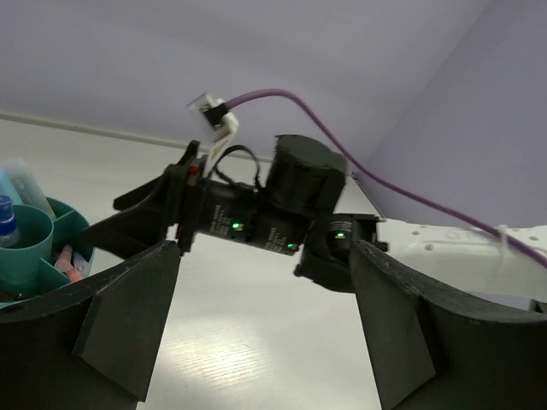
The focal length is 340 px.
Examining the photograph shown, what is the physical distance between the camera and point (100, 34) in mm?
578

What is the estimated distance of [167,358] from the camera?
422 mm

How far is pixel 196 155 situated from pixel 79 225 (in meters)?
0.176

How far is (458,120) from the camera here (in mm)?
879

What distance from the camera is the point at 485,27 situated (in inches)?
32.95

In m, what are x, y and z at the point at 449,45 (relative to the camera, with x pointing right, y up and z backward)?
(0.467, 0.441, -0.888)

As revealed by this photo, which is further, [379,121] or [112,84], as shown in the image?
[379,121]

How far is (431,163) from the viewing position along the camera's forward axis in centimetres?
93.8

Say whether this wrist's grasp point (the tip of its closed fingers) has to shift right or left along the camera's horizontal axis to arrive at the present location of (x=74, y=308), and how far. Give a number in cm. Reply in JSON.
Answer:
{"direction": "left", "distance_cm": 3.9}

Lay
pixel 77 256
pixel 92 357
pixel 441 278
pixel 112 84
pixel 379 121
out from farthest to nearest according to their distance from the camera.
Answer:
1. pixel 379 121
2. pixel 112 84
3. pixel 77 256
4. pixel 441 278
5. pixel 92 357

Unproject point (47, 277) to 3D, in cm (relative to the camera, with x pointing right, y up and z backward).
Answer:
(-23.8, -7.0, -34.5)

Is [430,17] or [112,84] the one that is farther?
[430,17]

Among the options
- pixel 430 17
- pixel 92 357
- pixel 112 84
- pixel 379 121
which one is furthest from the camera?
pixel 379 121

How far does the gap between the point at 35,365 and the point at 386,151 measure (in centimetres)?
110.1

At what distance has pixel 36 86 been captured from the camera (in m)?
0.601

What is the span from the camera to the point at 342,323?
60.7 centimetres

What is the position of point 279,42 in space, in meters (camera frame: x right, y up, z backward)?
(0.007, 0.359, -0.712)

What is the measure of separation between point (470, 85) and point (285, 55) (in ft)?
1.637

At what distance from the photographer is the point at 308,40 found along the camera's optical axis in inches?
28.91

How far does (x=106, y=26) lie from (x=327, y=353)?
671mm

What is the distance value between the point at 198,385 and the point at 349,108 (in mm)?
782

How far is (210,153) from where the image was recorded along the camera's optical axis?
0.300 m

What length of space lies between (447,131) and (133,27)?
0.793 m

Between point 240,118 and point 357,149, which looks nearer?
point 240,118

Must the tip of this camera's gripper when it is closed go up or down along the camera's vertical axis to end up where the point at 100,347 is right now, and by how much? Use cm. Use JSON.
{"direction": "down", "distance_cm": 1.8}

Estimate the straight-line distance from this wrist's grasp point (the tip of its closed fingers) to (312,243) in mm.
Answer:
174

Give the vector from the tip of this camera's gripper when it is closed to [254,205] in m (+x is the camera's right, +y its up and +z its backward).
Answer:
(-0.015, 0.020, -0.168)
